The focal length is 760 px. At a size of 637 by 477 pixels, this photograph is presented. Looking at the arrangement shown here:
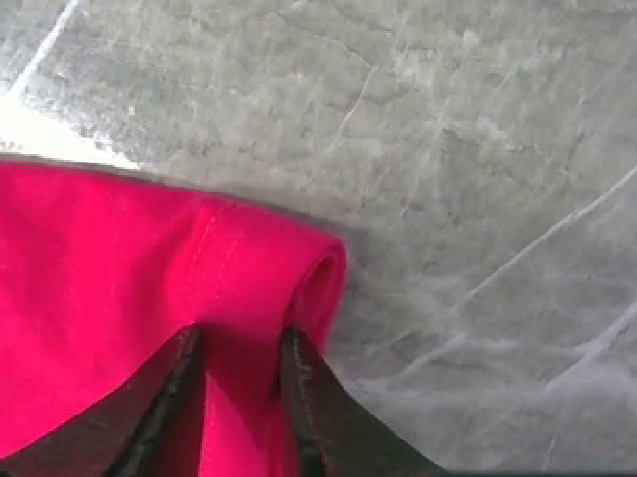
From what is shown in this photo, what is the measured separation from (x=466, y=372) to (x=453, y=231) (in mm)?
30

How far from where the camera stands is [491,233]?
143mm

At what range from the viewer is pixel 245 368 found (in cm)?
15.1

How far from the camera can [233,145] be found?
14.4cm

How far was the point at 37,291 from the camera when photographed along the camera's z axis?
0.514 feet

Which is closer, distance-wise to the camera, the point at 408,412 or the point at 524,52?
the point at 524,52

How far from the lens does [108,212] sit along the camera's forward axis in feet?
0.490

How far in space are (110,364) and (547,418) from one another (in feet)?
0.298

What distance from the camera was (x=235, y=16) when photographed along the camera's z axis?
136mm

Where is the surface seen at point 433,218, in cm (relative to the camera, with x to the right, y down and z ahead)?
(2.1, -0.4, 14.3)

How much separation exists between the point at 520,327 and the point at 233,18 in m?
0.079

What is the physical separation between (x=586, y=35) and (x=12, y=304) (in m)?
0.124

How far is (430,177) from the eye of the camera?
0.462 feet

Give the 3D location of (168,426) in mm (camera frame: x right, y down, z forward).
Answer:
(-22, 27, 108)

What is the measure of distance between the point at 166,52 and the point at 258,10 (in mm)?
19

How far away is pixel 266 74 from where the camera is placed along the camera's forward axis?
0.454ft

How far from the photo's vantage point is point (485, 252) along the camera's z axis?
14.4 cm

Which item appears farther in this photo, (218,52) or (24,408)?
(24,408)

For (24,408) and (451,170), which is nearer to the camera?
(451,170)

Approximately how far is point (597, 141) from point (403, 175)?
0.034m

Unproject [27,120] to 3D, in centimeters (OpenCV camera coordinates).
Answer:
(-5.8, -2.4, 14.8)
